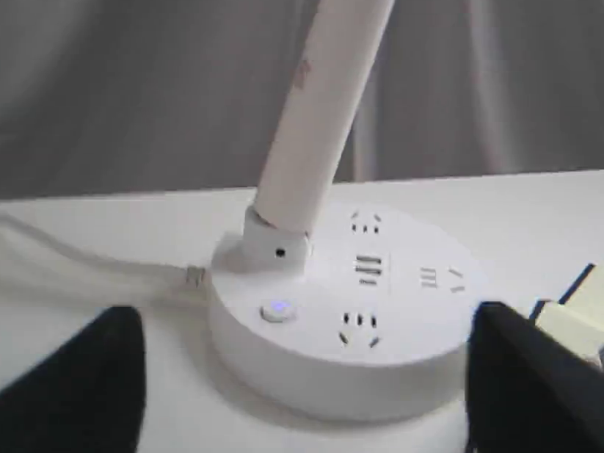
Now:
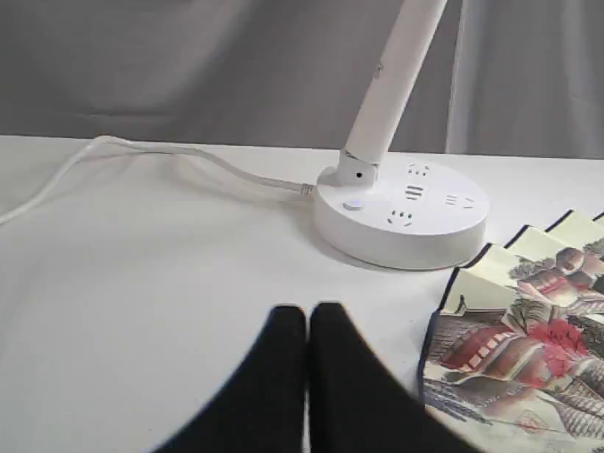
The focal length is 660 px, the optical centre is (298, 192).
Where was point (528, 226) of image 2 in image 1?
[544, 302]
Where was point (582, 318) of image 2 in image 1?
out of view
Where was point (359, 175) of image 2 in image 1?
[280, 252]
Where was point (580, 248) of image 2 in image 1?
out of view
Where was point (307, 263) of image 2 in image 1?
[204, 435]
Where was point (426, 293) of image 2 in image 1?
out of view
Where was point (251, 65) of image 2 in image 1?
[119, 67]
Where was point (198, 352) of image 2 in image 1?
out of view
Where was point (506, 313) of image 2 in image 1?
out of view
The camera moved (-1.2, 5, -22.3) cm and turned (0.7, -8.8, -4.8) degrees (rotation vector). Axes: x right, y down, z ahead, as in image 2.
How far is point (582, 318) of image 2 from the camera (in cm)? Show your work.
Match in image 1: out of view, so can't triangulate
Depth by eye ≈ 45.4 cm
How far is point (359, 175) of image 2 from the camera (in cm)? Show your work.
Match in image 1: (280, 252)
Lens distortion: small
Without the rotation = (280, 252) rotated by (-0.7, 8.8, 4.8) degrees = (376, 263)
Parallax in y = 263 − 175 = 88 px
Pixels from centre = 263 − 192 = 71 px
Depth = (focal length × move down − pixels from centre × move ahead) ÷ parallax = (660 × 5 − 71 × (-22.3)) ÷ 88 = (3300 − (-1583.3)) ÷ 88 = 4883.3 ÷ 88 = 55.5 cm
